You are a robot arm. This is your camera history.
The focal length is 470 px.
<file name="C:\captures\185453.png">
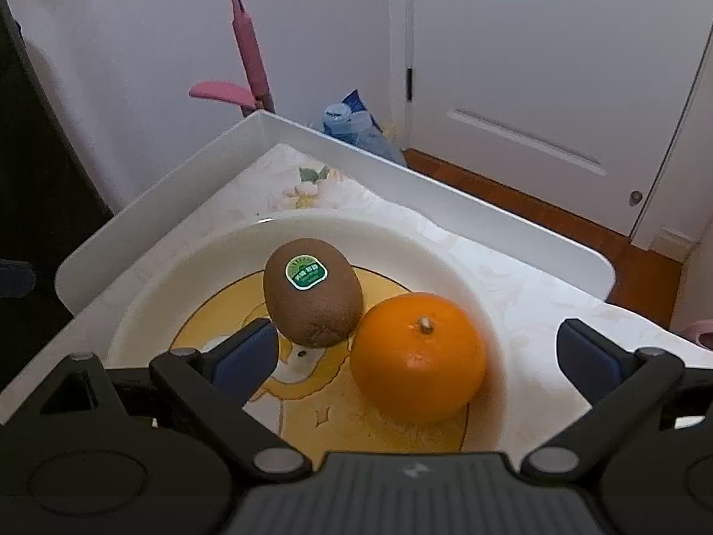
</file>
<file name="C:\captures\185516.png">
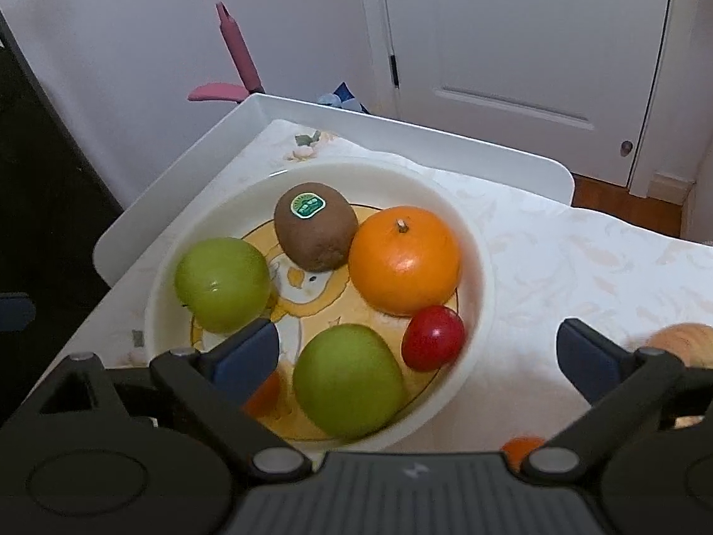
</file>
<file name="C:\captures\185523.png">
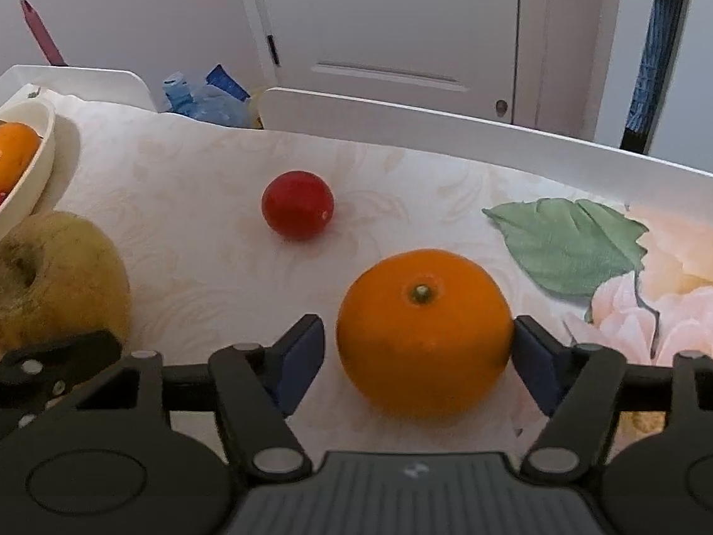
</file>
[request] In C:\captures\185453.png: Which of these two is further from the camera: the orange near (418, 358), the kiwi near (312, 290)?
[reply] The kiwi.
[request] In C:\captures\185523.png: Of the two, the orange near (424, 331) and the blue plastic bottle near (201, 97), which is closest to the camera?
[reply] The orange.
